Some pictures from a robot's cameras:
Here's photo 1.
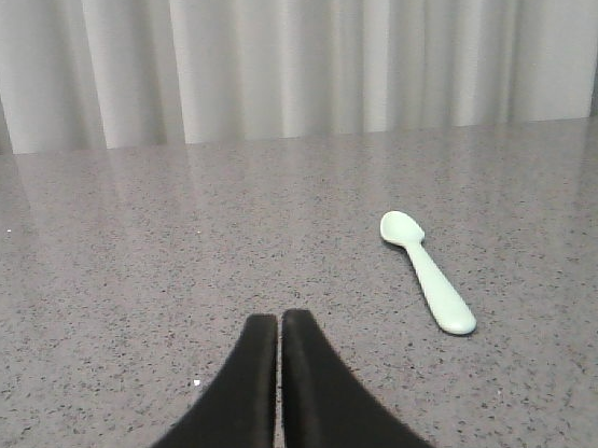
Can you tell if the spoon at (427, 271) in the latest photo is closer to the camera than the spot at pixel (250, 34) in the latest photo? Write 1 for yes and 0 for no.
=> 1
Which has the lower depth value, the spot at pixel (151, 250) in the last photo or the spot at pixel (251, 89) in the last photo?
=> The spot at pixel (151, 250) in the last photo.
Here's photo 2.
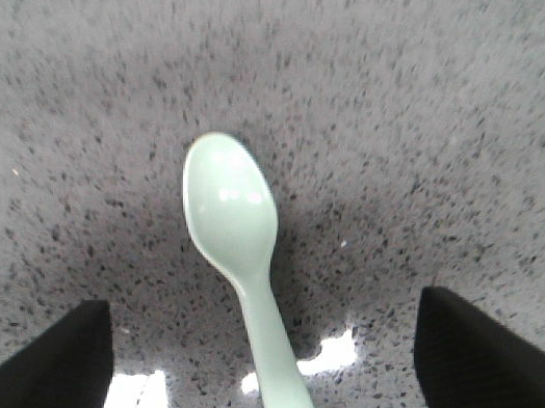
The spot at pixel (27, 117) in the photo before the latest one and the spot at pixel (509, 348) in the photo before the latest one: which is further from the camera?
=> The spot at pixel (27, 117) in the photo before the latest one.
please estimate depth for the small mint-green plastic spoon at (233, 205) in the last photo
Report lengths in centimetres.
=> Approximately 19.9 cm.
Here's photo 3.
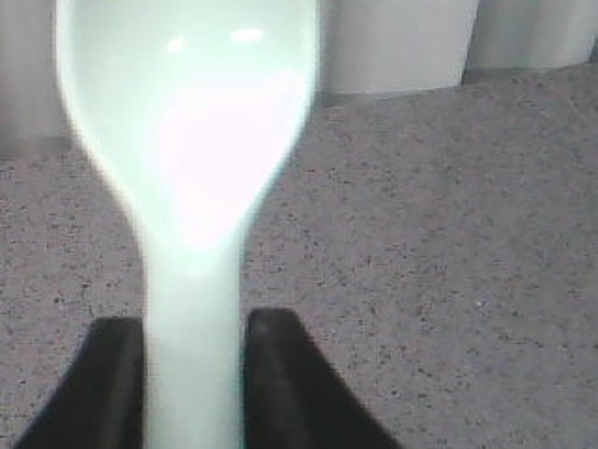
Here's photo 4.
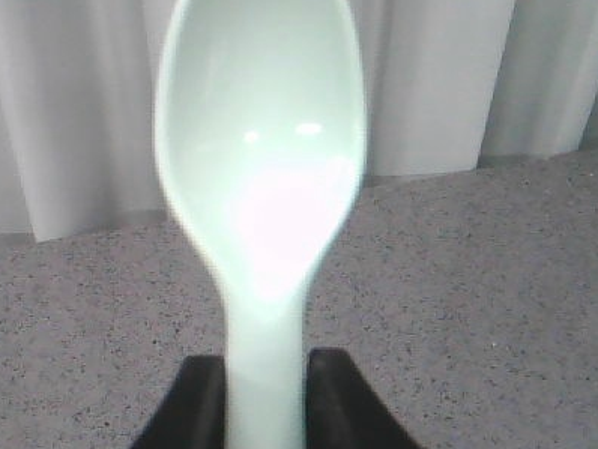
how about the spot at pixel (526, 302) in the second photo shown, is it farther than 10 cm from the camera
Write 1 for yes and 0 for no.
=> 1
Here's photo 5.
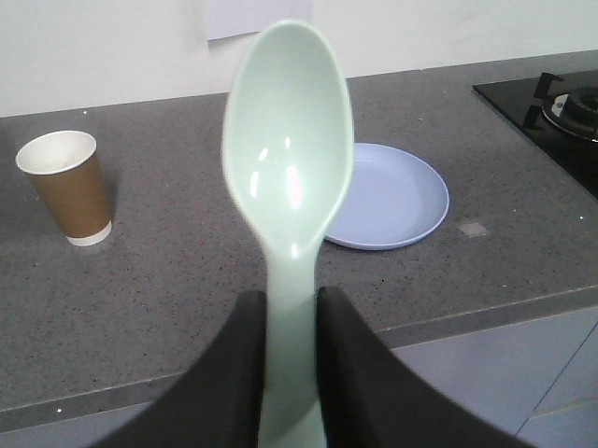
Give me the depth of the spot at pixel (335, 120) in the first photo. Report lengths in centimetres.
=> Approximately 81.0 cm.
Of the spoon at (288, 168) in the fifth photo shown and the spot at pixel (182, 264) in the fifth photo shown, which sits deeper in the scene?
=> The spot at pixel (182, 264) in the fifth photo shown.
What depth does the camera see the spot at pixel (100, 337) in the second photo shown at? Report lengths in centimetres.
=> Approximately 10.1 cm.
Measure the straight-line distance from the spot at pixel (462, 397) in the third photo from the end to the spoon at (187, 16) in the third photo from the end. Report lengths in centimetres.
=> Approximately 44.2 cm.
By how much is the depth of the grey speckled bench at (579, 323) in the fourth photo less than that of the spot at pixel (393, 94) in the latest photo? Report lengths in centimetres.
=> 31.0 cm.
